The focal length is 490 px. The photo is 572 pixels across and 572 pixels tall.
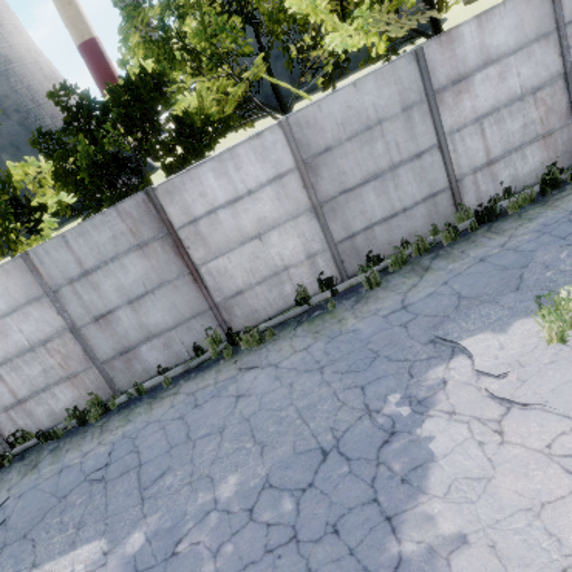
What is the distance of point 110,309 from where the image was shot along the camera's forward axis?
407 inches

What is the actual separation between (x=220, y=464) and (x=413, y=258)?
6175 millimetres

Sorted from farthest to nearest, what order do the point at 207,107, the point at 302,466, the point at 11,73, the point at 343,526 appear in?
the point at 11,73 → the point at 207,107 → the point at 302,466 → the point at 343,526

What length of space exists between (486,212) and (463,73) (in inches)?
110

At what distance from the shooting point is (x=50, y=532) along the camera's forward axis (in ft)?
24.3

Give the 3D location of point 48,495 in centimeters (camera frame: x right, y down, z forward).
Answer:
(-436, 385, 839)

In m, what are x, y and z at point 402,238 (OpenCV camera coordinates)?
(2.46, -0.96, 11.09)

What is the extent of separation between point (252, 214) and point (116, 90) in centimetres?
596

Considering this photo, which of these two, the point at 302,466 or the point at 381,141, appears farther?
the point at 381,141

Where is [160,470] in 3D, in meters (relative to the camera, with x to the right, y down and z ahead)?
(-2.09, 3.06, 7.74)

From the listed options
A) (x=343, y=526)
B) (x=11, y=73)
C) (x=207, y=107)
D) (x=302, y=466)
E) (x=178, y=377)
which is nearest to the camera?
(x=343, y=526)

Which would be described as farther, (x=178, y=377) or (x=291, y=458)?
(x=178, y=377)

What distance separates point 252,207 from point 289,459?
5378 millimetres

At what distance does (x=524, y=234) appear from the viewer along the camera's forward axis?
32.6 feet

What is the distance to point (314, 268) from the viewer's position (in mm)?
11099

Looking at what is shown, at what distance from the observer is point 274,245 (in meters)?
10.7

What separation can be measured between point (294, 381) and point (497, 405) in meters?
3.37

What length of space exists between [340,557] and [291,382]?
368cm

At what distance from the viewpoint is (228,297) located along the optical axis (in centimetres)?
1081

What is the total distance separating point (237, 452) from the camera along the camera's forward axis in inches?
291

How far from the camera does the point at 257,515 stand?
6.08m

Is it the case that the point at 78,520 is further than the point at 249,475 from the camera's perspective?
Yes

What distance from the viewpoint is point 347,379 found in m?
7.98
